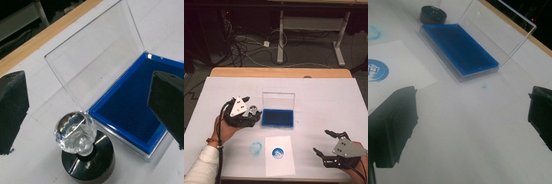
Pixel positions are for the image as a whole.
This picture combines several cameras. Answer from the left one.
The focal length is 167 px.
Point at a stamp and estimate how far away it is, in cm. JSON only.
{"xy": [76, 133], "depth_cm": 12.7}
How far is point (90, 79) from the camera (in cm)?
22.0
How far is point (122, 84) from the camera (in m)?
0.220
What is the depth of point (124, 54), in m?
0.246
